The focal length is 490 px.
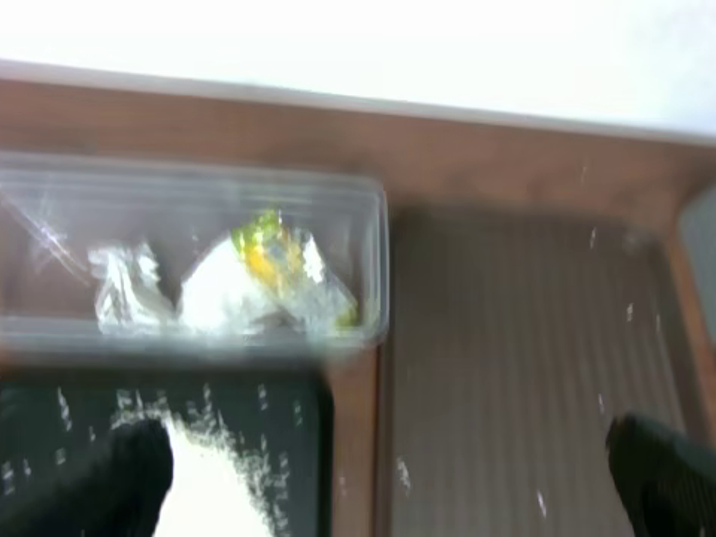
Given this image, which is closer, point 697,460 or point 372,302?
point 697,460

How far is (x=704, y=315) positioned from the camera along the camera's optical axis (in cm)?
47.1

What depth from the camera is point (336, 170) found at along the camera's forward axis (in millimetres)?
511

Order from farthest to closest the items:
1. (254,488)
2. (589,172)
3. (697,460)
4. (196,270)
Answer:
(589,172)
(196,270)
(254,488)
(697,460)

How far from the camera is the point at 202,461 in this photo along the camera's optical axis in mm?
380

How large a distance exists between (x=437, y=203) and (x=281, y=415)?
25.7cm

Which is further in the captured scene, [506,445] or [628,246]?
[628,246]

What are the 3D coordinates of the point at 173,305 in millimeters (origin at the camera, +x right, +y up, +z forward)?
(-159, -32, 431)

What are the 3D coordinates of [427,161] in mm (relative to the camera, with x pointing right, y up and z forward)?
(76, 116, 526)

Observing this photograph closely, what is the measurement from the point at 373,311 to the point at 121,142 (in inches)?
12.92

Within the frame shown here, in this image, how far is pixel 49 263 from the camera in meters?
0.439

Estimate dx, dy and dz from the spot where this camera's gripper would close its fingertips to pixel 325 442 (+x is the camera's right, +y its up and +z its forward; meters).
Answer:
(-0.030, -0.107, 0.299)

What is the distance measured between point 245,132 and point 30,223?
0.215 meters

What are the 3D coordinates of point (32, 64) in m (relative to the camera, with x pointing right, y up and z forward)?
(-0.347, 0.217, 0.534)

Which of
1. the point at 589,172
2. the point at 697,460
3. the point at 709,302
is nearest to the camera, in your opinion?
the point at 697,460

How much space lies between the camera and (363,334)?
0.344 m

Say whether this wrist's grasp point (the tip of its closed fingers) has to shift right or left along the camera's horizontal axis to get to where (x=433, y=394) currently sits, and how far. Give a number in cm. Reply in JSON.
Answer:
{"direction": "right", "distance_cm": 6.1}

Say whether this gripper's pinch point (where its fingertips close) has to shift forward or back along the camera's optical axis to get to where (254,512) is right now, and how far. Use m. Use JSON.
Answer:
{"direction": "forward", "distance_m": 0.273}

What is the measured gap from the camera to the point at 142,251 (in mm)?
427

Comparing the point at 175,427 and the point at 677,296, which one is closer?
the point at 175,427

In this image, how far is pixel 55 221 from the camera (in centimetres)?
44.6

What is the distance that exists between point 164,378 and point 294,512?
0.489ft

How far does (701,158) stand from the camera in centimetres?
56.9

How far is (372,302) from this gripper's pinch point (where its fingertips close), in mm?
286

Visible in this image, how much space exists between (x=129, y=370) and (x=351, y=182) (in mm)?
268

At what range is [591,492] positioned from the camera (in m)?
0.393

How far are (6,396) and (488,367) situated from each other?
0.393 metres
